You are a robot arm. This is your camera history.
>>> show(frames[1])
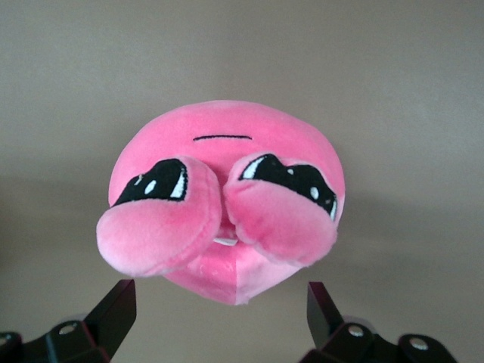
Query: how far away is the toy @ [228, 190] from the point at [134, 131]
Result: 0.202 meters
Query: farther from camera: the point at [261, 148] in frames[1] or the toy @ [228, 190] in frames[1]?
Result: the point at [261, 148] in frames[1]
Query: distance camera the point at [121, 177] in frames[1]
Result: 0.198 meters
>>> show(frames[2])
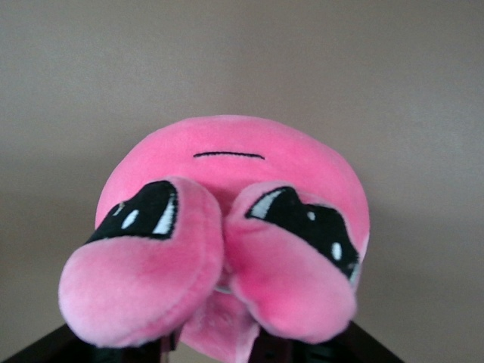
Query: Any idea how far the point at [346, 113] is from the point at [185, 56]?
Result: 0.149 meters
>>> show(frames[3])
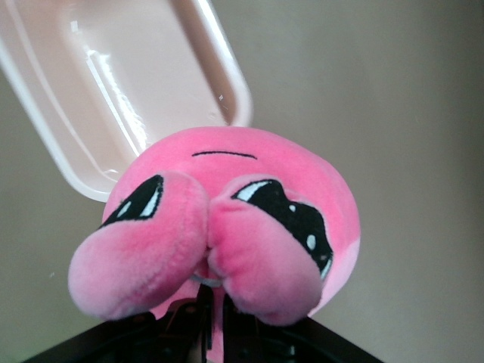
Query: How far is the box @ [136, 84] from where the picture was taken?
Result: 0.458 meters
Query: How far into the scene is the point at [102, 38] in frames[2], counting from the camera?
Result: 0.253 meters
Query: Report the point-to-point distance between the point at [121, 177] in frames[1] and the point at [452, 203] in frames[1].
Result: 0.317 meters
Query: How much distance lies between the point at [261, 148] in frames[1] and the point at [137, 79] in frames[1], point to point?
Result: 0.184 meters
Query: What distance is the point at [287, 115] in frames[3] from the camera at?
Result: 0.458 meters
